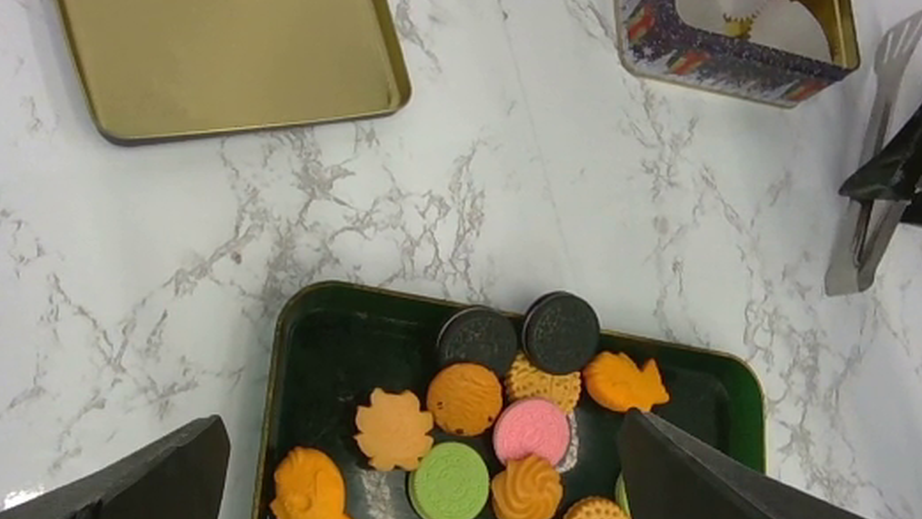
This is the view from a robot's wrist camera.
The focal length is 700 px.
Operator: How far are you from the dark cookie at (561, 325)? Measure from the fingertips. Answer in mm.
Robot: Estimated at 250 millimetres.
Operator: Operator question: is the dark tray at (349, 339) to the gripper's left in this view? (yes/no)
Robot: Yes.
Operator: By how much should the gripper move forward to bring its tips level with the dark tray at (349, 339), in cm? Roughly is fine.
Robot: Around 16 centimetres forward.
